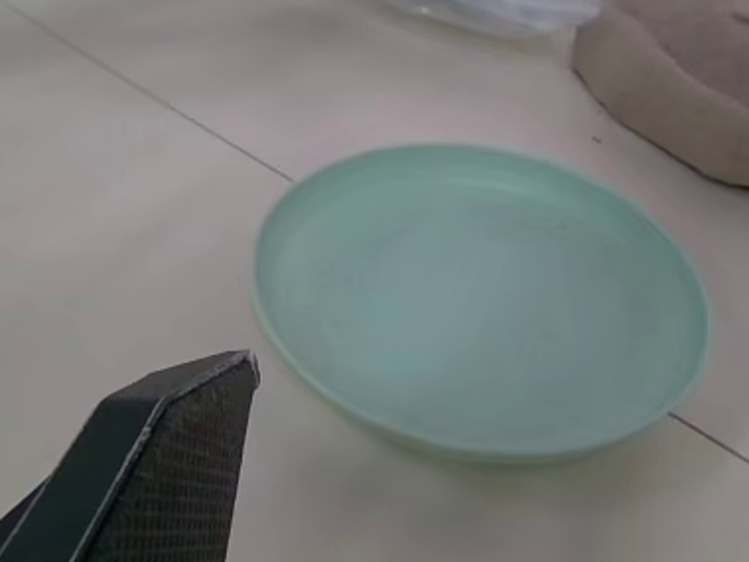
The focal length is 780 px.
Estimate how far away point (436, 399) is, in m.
0.292
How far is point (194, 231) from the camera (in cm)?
35.7
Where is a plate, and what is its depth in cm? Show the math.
Pixel: (477, 300)
Edge pixels: (257, 264), (707, 346)
Apparent size = sqrt((707 - 257)^2 + (346 - 264)^2) = 457 px
Real size: about 18.4 cm
Distance from the camera = focal length * real size / apparent size = 780 * 18.4 / 457 = 31.4 cm
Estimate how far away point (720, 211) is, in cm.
43.2
